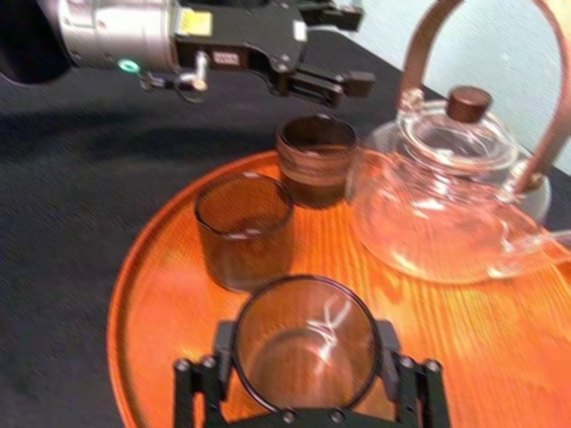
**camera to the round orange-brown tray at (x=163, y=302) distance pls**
0.255 metres

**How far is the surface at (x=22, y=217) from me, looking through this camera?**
0.327 metres

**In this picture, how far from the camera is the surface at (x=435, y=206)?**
0.234 metres

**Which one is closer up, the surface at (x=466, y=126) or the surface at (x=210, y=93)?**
the surface at (x=466, y=126)

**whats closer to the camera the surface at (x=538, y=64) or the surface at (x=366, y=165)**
the surface at (x=366, y=165)

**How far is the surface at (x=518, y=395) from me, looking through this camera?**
0.207 metres

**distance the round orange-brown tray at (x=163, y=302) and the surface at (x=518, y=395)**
0.228 metres

